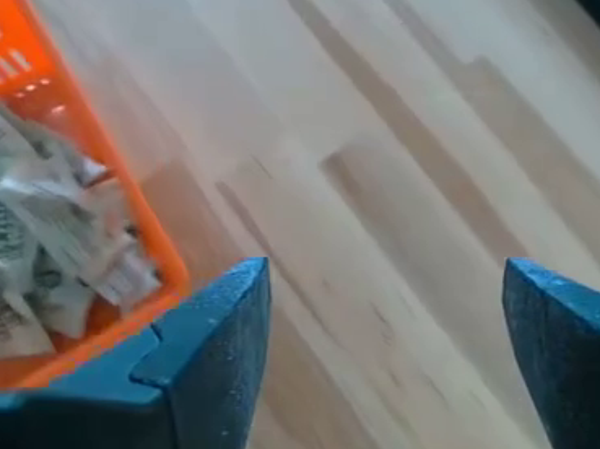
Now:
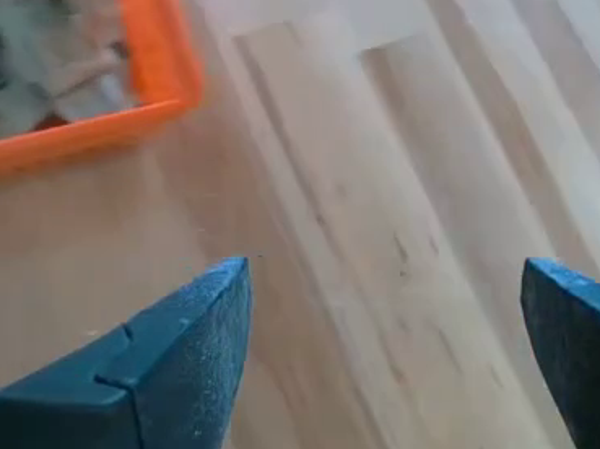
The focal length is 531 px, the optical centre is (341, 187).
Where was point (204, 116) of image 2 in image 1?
[206, 254]
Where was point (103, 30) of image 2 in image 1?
[115, 220]
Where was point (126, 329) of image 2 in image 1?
on the gripper
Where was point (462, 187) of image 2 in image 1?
[425, 253]
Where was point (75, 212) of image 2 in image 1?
hidden
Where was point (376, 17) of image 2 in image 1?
[325, 126]
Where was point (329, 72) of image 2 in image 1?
[296, 188]
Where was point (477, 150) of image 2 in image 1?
[432, 217]
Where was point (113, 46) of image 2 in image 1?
[125, 229]
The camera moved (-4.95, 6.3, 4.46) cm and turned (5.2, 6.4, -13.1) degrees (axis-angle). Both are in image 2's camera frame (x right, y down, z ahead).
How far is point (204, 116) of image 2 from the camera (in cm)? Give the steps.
Same point in image 1: (206, 254)
Lens distortion: small
Without the rotation = (206, 254) rotated by (-5.2, -6.4, 13.1) degrees = (121, 265)
Disparity in y = 265 - 116 = 149 px
Pixels from centre = 265 - 187 = 78 px
Depth = (focal length * move down - pixels from centre * move ahead) / disparity = (531 * 6.3 - 78 * 4.46) / 149 = (3345.3 - 347.88) / 149 = 2997.42 / 149 = 20.1 cm
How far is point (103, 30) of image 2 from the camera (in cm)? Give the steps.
Same point in image 1: (115, 220)
Lens distortion: small
Without the rotation = (115, 220) rotated by (-5.2, -6.4, 13.1) degrees = (33, 209)
Disparity in y = 209 - 30 = 179 px
Pixels from centre = 209 - 187 = 22 px
Depth = (focal length * move down - pixels from centre * move ahead) / disparity = (531 * 6.3 - 22 * 4.46) / 179 = (3345.3 - 98.12) / 179 = 3247.18 / 179 = 18.1 cm
